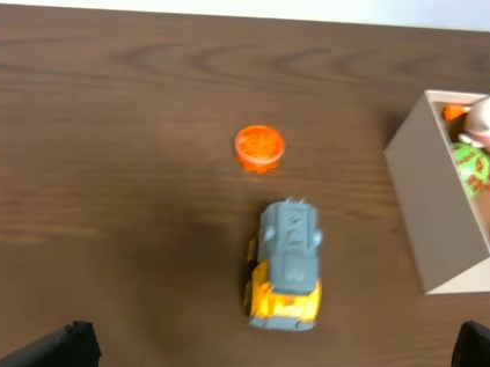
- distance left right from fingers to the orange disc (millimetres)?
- 11 mm to the left
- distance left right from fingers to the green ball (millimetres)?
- 212 mm to the right
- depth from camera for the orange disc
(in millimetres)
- 417 mm
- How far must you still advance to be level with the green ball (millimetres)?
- 308 mm
